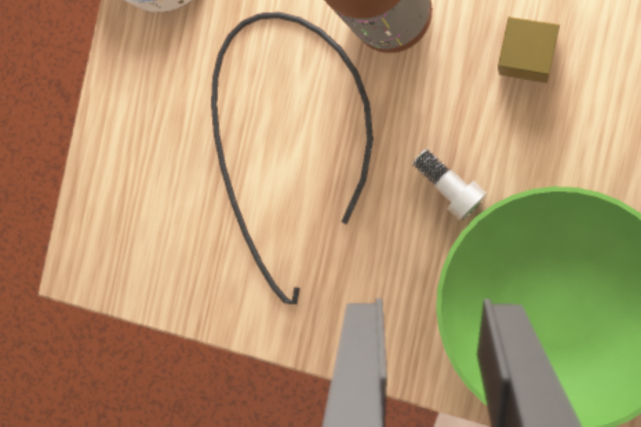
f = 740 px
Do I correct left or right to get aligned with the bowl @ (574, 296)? Right.
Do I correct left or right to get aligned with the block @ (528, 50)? Right.
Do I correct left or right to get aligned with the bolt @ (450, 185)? Right.
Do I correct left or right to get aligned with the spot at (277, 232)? Left.
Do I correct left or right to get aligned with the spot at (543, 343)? Right.
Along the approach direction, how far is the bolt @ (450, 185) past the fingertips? 0.309 m.
